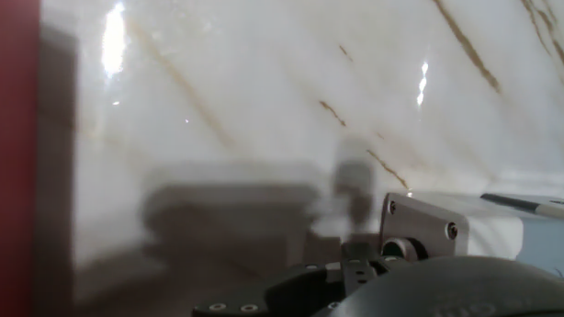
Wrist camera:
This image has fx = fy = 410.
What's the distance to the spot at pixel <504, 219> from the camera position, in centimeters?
19.9 cm or so.
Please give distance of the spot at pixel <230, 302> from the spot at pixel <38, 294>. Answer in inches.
I'd say 5.8 in.
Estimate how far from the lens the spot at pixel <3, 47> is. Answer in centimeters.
The camera is 17.2 cm from the spot at pixel <3, 47>.
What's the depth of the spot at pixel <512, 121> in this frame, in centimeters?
I'd say 28.5 cm.
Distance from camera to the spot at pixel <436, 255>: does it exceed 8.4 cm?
Yep
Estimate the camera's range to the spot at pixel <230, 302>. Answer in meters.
That's 0.108 m.
